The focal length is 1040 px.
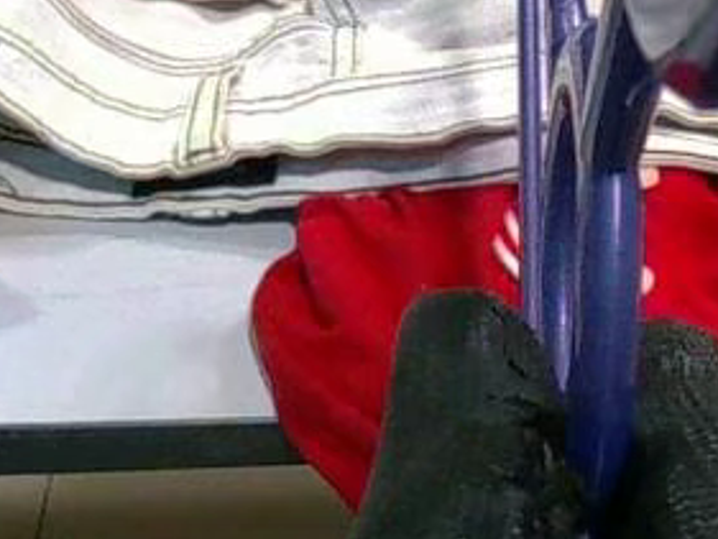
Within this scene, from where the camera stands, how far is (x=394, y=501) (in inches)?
2.54

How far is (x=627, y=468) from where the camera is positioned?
0.225 feet

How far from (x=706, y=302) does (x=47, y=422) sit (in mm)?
150

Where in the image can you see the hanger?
[548, 54]

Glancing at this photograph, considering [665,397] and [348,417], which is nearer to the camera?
[665,397]

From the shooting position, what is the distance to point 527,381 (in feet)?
0.237

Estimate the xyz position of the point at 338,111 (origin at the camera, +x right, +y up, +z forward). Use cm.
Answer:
(-0.5, 4.3, 28.9)

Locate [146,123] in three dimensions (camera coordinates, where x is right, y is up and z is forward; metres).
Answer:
(-0.058, 0.040, 0.298)

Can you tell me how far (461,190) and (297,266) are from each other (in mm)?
51

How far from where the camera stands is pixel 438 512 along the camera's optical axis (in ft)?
0.201

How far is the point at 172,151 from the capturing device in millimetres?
285

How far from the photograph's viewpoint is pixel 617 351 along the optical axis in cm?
6.7

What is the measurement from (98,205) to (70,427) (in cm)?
7.5

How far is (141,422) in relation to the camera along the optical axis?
0.232 m

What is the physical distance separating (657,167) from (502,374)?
20.7 centimetres

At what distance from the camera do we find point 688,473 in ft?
0.209
